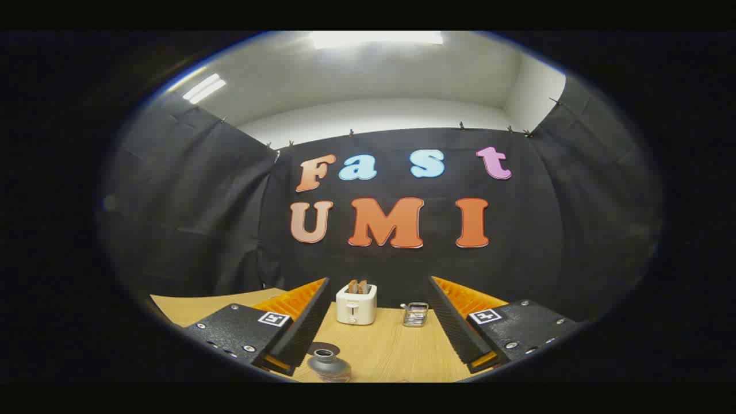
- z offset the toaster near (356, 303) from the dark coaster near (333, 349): 18.1 centimetres.
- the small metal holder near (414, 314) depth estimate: 58.5 centimetres.
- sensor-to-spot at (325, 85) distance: 143.0 centimetres.
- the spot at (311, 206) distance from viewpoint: 110.5 centimetres.
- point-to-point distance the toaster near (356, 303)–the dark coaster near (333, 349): 21.2 centimetres.
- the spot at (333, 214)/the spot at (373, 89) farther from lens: The spot at (373, 89).
